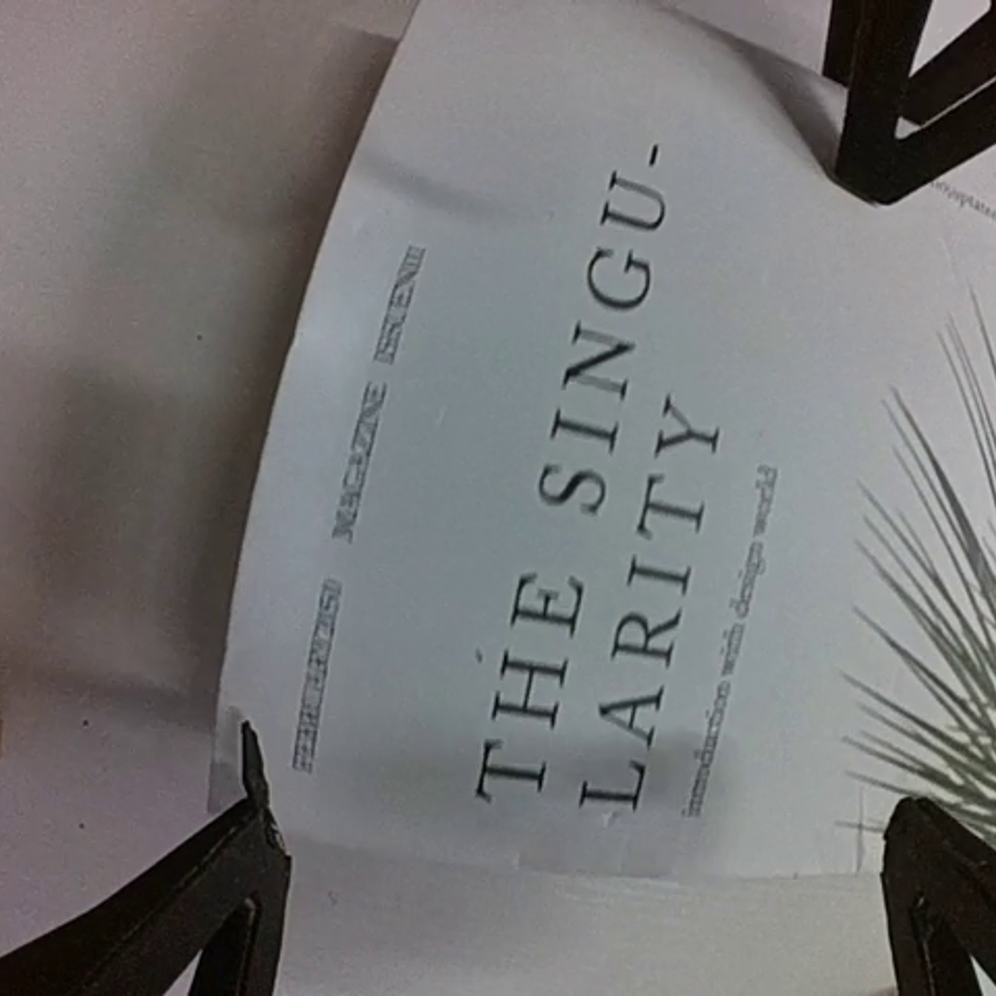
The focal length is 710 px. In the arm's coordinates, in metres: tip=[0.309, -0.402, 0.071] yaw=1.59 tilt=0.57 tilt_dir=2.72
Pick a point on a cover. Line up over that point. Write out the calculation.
Cover: pixel (631, 416)
Spot straight below the gripper: (549, 788)
Gap right in the image ≈ 0.014 m
Gap up in the image ≈ 0.068 m
Image right, in the arm's axes = (cos(yaw), sin(yaw)) = (cos(1.59), sin(1.59)) = (-0.019, 1.000)
Image up, in the arm's axes = (-sin(yaw), cos(yaw)) = (-1.000, -0.019)
Move = gap right × image right + gap up × image up = 0.014 × (-0.019, 1.000) + 0.068 × (-1.000, -0.019) = (-0.068, 0.013) m
New position = tip + move = (0.309, -0.402) + (-0.068, 0.013) = (0.241, -0.389) m
Distance to move = √((-0.068)² + 0.013²) = 0.069 m
Lined up to begin with (within 0.02 m)? 0.069 ≥ 0.02, so no
